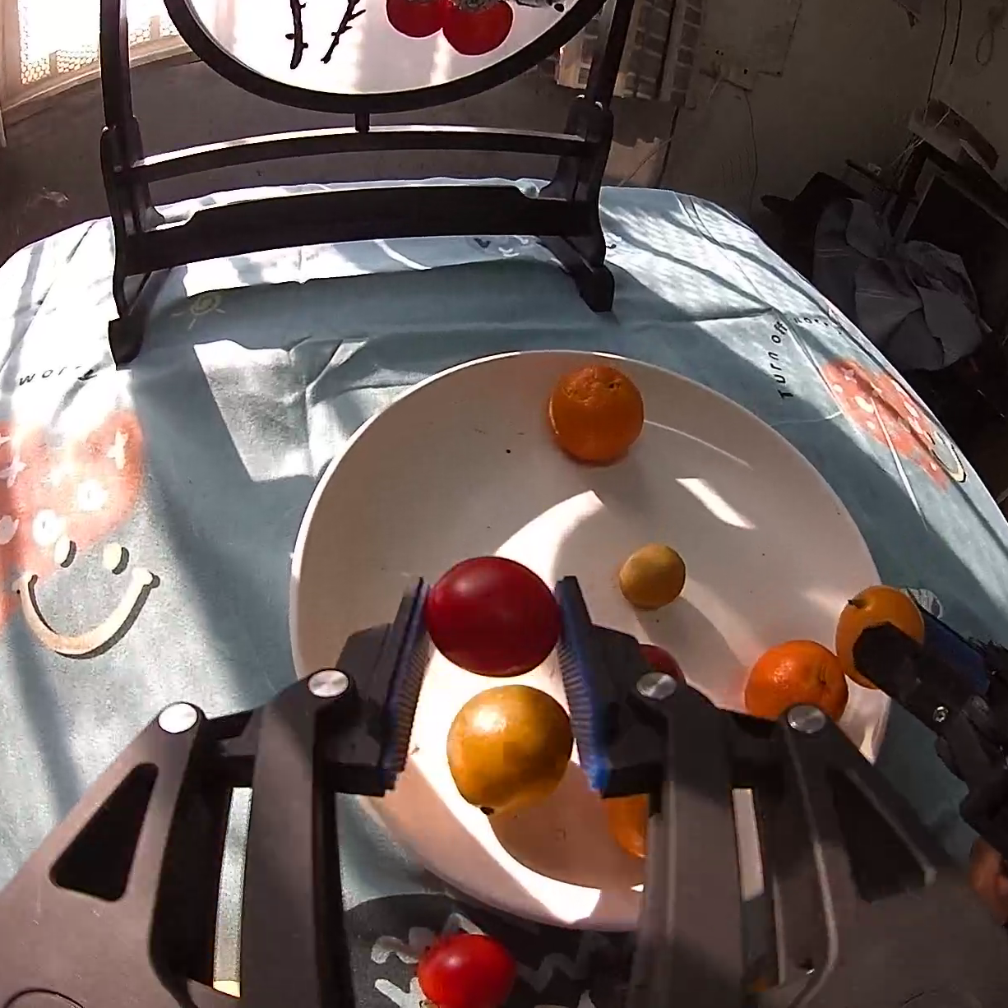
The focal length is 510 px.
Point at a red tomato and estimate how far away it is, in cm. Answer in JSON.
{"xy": [492, 616], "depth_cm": 10.5}
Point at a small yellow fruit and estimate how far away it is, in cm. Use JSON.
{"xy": [652, 579], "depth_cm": 18.8}
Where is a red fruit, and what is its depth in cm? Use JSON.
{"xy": [473, 26], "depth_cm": 23.2}
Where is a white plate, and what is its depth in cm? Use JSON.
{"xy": [455, 471], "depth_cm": 22.9}
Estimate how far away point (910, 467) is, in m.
0.280
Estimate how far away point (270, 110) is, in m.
0.675
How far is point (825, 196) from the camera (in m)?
0.826
